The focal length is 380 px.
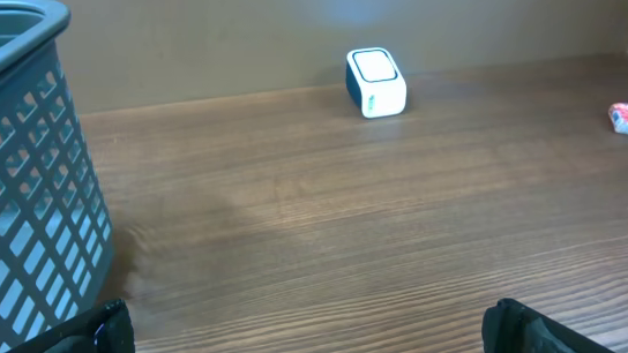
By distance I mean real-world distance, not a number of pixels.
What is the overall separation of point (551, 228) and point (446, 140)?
226mm

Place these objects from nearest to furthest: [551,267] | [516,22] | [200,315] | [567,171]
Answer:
[200,315] → [551,267] → [567,171] → [516,22]

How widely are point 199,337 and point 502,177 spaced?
1.603 feet

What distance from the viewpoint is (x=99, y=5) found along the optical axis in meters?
0.625

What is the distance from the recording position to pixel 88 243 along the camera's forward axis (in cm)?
37.9

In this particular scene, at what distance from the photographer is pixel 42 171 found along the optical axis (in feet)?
0.976

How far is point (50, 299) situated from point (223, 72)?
539 millimetres

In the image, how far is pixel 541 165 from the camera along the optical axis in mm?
605

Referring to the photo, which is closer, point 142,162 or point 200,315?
point 200,315

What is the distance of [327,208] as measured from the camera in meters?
0.530

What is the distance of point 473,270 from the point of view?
44.9 centimetres

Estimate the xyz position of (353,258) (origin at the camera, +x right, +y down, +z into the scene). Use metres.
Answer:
(0.049, 0.103, 0.463)

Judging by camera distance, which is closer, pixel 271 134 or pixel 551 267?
pixel 551 267

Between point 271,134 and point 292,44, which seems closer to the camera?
point 271,134

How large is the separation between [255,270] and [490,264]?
11.29 inches

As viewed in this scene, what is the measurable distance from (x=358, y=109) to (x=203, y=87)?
312 millimetres

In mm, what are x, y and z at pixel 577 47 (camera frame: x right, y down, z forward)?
(649, -317, 919)

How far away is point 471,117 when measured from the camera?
0.716 m

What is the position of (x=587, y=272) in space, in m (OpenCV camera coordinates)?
(0.331, 0.117, 0.447)

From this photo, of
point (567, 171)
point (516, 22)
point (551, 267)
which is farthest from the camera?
point (516, 22)

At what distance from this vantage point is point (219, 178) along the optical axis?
57.9cm

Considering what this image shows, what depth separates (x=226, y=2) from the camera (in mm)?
670

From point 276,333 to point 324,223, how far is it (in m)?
0.167
